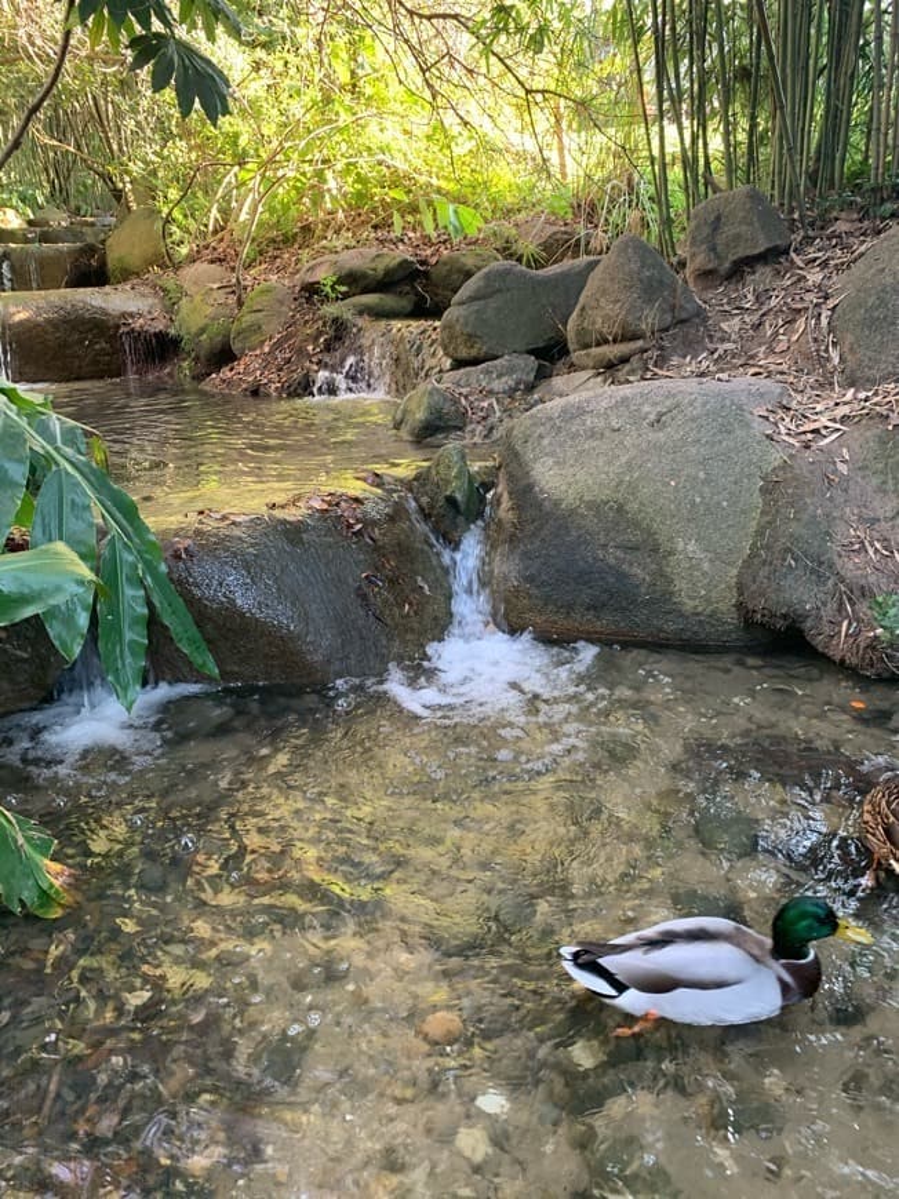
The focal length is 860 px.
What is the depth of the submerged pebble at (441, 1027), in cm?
196.6
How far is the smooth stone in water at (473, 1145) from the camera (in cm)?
170.2
